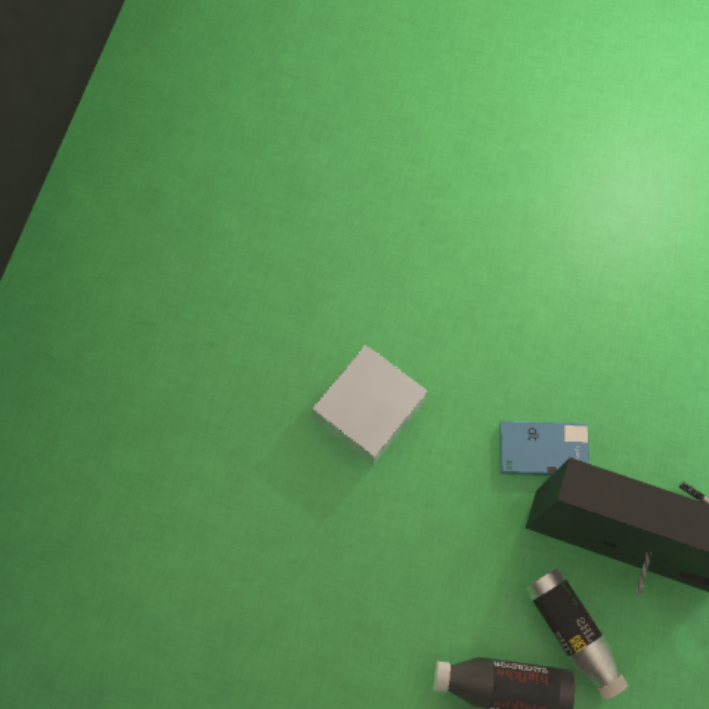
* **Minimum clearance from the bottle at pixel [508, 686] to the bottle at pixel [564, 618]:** 0.7 centimetres
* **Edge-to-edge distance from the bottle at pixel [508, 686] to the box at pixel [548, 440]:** 20.3 centimetres
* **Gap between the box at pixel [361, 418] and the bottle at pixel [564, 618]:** 21.3 centimetres
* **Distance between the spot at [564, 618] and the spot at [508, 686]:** 9.4 centimetres
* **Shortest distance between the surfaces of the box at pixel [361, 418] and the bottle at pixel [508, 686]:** 22.3 centimetres
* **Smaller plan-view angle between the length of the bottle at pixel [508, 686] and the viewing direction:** 86°
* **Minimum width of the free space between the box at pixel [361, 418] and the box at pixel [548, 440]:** 8.9 centimetres
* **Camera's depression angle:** 71°
